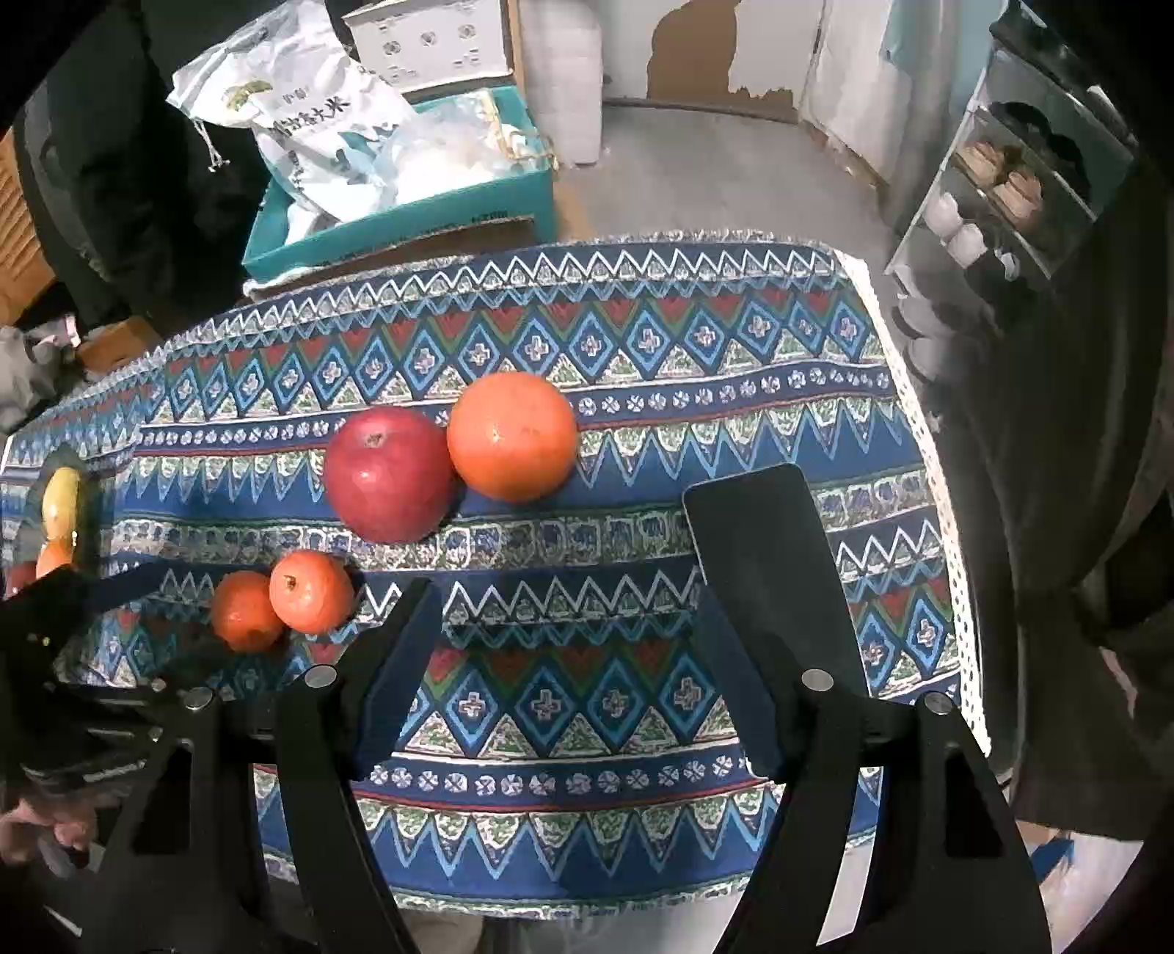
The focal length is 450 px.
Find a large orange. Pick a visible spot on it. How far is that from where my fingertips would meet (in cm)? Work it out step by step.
Where the fingertips would meet: at (571, 600), depth ≈ 12.9 cm
Large orange: at (511, 425), depth ≈ 20.9 cm
Forward = object depth − fingertip depth = 20.9 − 12.9 = 8.0 cm
Right of the fingertips ≈ -2.7 cm
Down from the fingertips ≈ -5.9 cm
Distance = √(forward² + right² + down²) = √(8.0² + (-2.7)² + (-5.9)²) = 10.3 cm
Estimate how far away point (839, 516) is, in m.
0.223
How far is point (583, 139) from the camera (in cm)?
88.1
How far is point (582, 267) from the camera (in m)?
0.275
